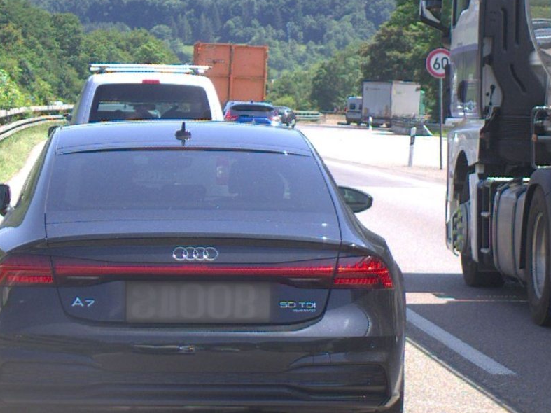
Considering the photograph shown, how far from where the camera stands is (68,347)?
30.3 feet

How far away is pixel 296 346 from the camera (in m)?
9.32

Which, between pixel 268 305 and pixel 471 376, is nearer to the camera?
pixel 268 305

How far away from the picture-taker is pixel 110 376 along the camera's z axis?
9.20 m

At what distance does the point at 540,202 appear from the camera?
17521 mm

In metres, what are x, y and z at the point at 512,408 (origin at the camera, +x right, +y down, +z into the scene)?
(1.19, 1.01, 12.21)

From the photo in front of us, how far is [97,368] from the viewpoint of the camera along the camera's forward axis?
9254 millimetres

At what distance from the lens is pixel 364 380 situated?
932cm

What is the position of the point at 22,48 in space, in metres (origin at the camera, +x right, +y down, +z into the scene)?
(-6.46, -4.01, 61.19)

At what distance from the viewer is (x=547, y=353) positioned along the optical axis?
14922 millimetres

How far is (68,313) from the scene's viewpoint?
30.5 feet

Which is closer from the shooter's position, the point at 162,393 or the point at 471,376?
the point at 162,393

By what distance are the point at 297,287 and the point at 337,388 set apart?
418mm

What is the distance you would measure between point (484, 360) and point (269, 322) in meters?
5.37

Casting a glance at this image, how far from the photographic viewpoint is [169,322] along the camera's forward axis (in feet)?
30.4

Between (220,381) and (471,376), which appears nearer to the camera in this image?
(220,381)

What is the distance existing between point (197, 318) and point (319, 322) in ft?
1.56

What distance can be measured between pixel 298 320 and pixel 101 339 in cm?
77

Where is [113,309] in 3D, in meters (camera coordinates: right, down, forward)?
(-0.63, 0.40, 9.39)

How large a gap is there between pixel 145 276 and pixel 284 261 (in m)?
0.55

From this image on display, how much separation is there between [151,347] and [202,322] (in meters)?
0.22
